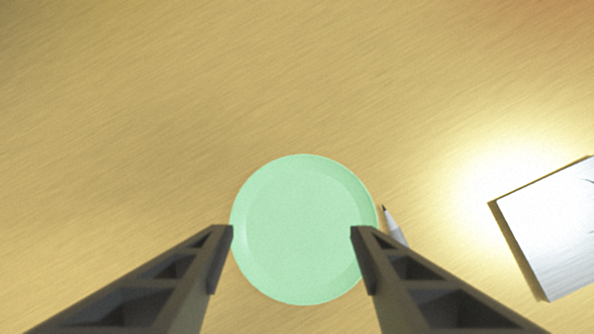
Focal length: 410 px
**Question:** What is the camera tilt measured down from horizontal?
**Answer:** about 83°

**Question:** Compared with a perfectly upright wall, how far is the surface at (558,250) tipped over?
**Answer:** about 90°

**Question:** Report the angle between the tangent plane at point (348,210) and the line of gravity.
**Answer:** about 90°

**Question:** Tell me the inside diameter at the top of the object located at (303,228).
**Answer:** about 5.2 inches

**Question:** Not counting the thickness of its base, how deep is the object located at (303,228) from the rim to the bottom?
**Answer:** about 0.4 inches

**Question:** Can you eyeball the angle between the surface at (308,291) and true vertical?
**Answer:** about 60°

